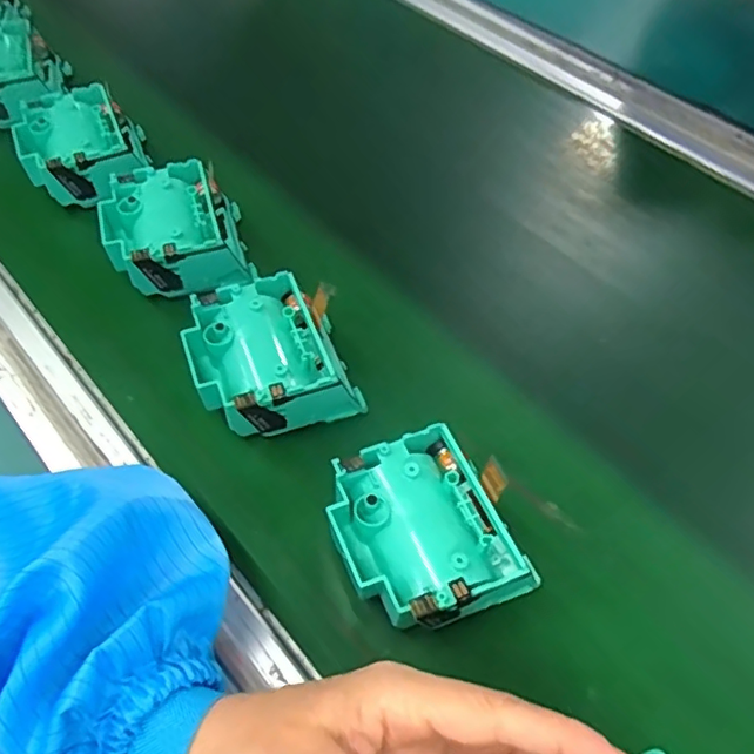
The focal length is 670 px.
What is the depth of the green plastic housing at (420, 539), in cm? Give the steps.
Edge pixels: (381, 442), (454, 621)
Physical span ≈ 8.4 cm
Span in pixels = √((454 − 381)² + (621 − 442)²) = 193 px
Depth = focal length × physical span / span in pixels = 670 × 8.4 / 193 = 29.2 cm
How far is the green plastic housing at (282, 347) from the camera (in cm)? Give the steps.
Edge pixels: (237, 283), (283, 434)
Physical span ≈ 8.1 cm
Span in pixels = √((283 − 237)² + (434 − 283)²) = 158 px
Depth = focal length × physical span / span in pixels = 670 × 8.1 / 158 = 34.3 cm
